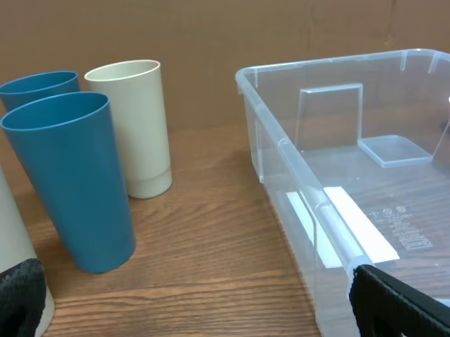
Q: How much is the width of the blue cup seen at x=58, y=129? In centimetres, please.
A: 7.4 cm
